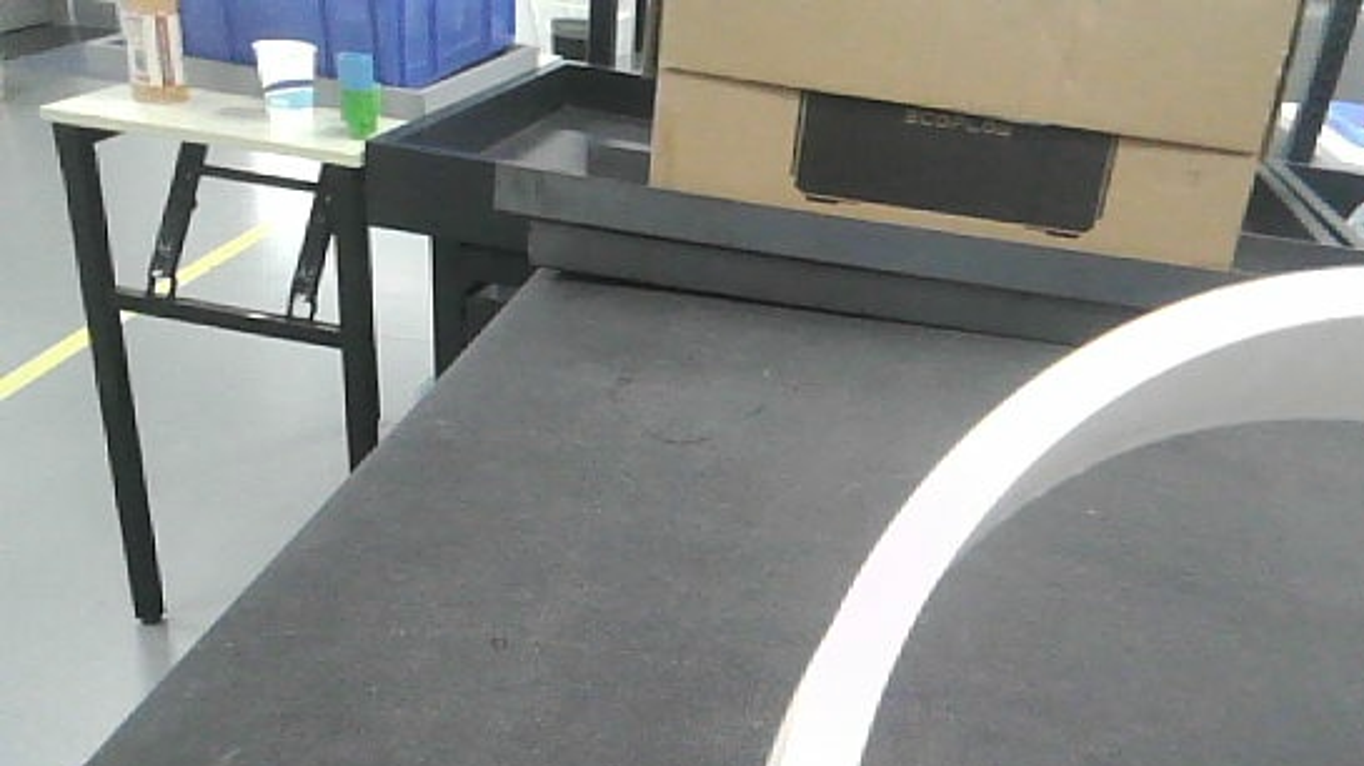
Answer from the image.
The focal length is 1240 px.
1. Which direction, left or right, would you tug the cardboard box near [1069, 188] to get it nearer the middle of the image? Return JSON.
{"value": "left"}
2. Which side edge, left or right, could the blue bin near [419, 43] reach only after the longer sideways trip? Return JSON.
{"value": "right"}
